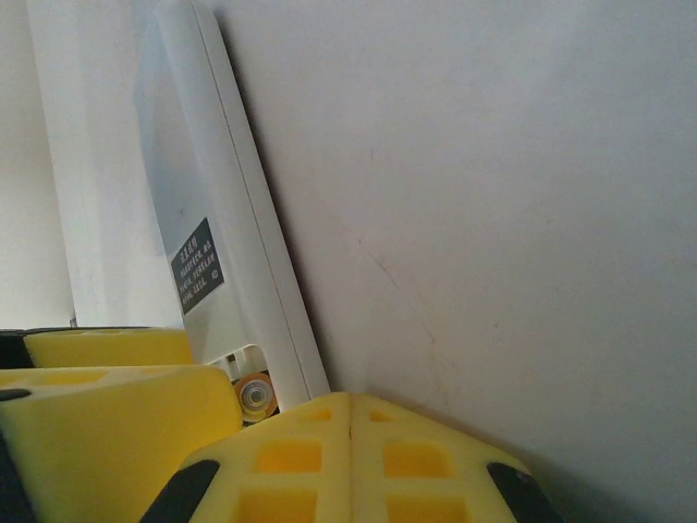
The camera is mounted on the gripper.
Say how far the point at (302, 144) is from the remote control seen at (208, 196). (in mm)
26 mm
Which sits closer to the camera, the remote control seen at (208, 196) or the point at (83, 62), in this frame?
the remote control seen at (208, 196)
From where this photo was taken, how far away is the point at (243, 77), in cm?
11.8 cm
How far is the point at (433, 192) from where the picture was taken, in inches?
2.9 in
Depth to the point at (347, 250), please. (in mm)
94 mm
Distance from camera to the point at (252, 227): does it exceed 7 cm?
yes
